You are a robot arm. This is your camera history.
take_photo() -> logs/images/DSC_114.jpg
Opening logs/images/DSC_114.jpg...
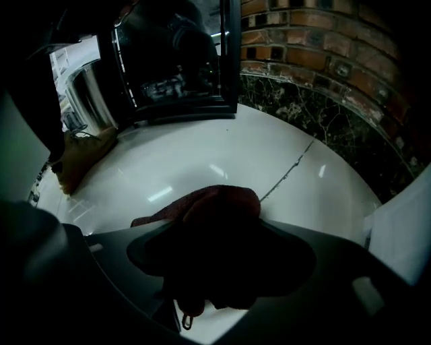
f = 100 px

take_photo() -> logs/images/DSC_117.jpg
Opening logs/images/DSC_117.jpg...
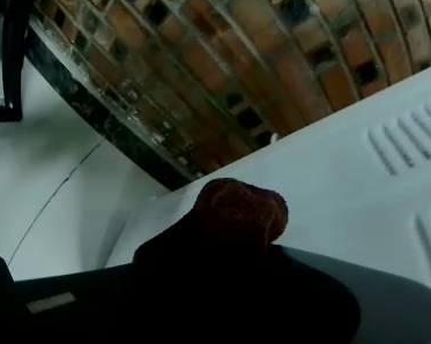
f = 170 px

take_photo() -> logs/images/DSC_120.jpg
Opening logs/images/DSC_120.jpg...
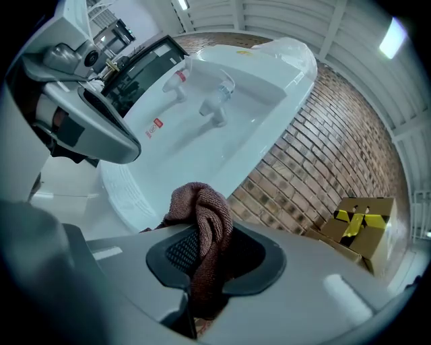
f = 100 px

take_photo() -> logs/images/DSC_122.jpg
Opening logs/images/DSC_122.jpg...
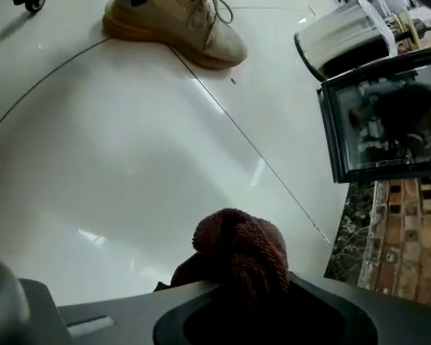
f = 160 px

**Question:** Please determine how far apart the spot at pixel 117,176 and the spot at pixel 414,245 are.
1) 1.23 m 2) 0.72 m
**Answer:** 2

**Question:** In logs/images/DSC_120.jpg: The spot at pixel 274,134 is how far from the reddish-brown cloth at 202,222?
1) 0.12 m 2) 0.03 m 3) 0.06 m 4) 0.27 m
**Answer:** 1

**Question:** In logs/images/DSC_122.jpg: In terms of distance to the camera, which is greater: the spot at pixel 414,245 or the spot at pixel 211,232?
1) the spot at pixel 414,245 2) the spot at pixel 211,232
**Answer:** 1

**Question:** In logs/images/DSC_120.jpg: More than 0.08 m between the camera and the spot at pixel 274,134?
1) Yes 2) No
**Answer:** 1

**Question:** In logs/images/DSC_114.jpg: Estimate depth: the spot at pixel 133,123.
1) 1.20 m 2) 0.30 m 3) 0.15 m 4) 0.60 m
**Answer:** 2

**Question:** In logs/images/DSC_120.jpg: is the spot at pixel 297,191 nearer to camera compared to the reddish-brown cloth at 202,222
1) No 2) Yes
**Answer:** 1

